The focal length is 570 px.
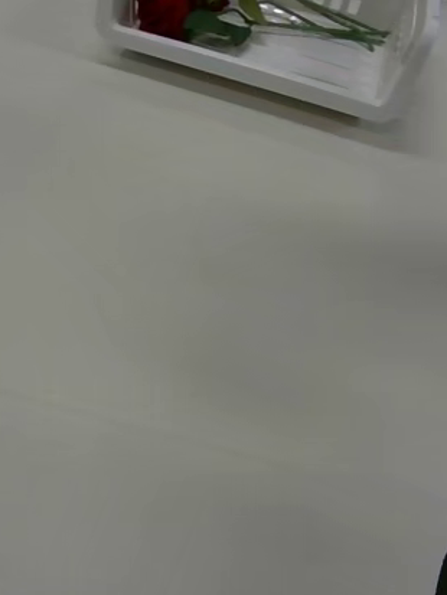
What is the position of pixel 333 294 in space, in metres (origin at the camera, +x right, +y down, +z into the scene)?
(0.095, -0.003, 0.501)

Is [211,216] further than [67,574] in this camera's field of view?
Yes

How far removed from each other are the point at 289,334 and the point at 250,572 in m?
0.18

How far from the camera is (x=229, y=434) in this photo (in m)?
0.40

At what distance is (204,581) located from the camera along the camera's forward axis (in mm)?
340

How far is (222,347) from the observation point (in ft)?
1.46

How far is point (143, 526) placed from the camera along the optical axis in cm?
35.2

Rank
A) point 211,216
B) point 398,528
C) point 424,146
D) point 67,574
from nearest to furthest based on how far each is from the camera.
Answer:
point 67,574 < point 398,528 < point 211,216 < point 424,146

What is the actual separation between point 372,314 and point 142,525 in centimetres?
26.1

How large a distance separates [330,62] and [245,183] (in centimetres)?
28.4

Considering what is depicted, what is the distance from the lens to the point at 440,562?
0.38 metres

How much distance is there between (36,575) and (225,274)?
0.27 m

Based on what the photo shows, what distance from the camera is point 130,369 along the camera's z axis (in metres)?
0.42

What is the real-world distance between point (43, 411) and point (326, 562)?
0.21m

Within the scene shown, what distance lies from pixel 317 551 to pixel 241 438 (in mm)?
86

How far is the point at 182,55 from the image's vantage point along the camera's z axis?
2.111ft

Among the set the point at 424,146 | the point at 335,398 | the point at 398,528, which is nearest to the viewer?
the point at 398,528

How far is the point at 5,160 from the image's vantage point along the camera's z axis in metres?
0.53

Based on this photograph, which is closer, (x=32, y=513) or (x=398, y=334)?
(x=32, y=513)

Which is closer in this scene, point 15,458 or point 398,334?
point 15,458

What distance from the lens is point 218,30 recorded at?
70.8cm

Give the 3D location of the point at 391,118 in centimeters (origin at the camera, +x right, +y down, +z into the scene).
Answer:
(19.0, -20.3, 64.9)

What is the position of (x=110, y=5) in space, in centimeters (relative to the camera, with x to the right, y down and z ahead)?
(-12.8, -33.3, 62.6)
